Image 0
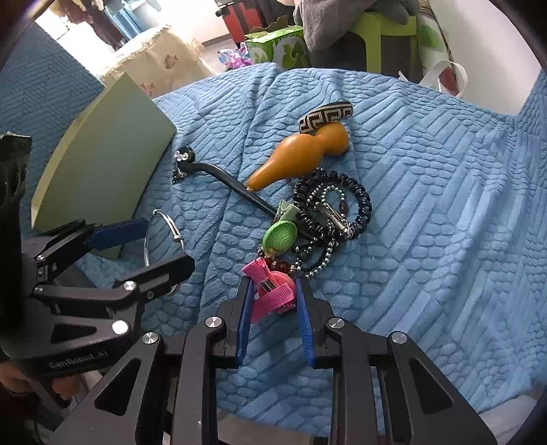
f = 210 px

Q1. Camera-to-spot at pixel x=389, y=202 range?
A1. 13.3 centimeters

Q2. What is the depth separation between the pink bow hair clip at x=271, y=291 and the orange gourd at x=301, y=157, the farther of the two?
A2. 2.1 centimeters

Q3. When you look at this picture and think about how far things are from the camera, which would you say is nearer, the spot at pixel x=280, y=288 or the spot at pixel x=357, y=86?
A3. The spot at pixel x=280, y=288

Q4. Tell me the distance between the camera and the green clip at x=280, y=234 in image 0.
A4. 12.4 centimeters

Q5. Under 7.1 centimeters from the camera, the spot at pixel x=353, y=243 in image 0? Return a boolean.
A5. False

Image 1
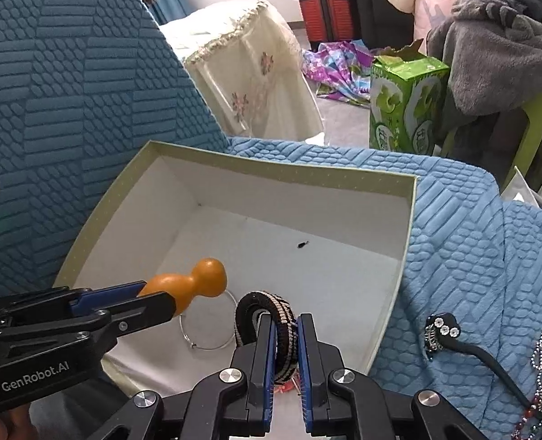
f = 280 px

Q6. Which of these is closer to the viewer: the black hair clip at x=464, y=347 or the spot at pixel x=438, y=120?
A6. The black hair clip at x=464, y=347

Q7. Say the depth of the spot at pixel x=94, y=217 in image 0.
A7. 14.9 centimeters

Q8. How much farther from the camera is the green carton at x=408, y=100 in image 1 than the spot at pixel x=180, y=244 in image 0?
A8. 36.6 centimeters

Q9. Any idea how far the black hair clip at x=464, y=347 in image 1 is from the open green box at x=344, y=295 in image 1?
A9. 11.1 centimeters

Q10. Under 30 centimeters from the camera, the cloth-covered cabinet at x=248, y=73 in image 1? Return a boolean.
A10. False

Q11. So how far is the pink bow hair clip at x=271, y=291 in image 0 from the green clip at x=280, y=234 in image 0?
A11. 3.4 centimeters

